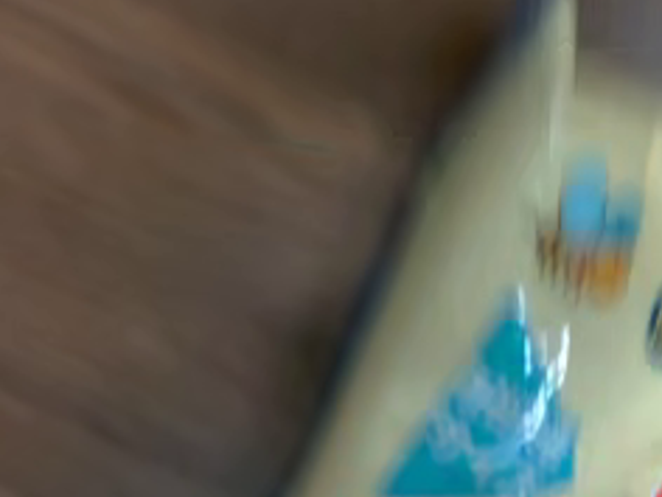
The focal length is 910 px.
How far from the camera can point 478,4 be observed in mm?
161

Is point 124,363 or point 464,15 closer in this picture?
point 464,15

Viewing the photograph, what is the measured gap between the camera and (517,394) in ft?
0.533

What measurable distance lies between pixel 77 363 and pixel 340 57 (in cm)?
7.7

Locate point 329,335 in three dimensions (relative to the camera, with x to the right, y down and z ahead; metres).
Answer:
(0.000, 0.016, 0.173)

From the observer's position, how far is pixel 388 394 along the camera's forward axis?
17.0 cm

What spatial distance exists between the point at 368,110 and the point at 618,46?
46 mm

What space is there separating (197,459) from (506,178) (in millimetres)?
80

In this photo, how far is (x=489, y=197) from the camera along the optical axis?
0.161 meters

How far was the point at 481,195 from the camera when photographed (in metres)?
0.162

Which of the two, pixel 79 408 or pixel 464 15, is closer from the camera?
pixel 464 15

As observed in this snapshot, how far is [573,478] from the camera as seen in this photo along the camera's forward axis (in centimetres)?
16.2

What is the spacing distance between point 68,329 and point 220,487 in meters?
0.041

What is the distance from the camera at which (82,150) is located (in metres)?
0.181

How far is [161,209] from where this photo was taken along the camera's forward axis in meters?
0.179

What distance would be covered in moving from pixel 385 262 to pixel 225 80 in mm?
44

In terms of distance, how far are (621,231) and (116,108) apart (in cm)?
9.5

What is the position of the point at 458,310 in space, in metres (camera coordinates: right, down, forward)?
(0.023, 0.011, 0.164)

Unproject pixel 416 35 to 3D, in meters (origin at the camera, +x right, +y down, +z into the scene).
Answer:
(0.016, -0.038, 0.164)

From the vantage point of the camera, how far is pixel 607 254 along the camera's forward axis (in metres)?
0.157
